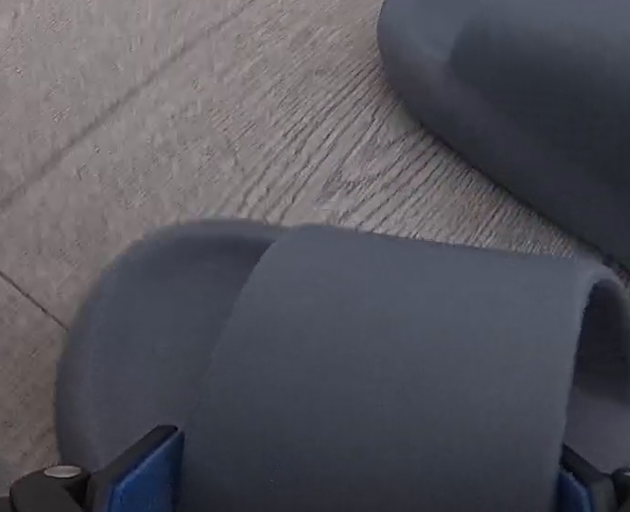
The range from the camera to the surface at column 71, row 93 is 26 cm.
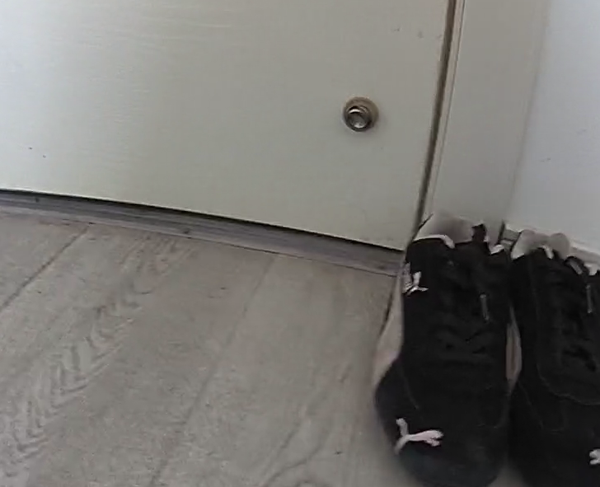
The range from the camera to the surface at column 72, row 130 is 57 cm.
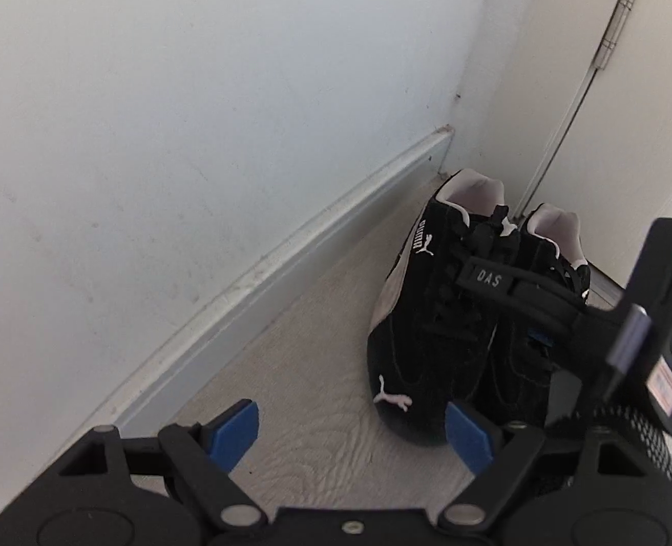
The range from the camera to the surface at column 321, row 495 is 23 cm.
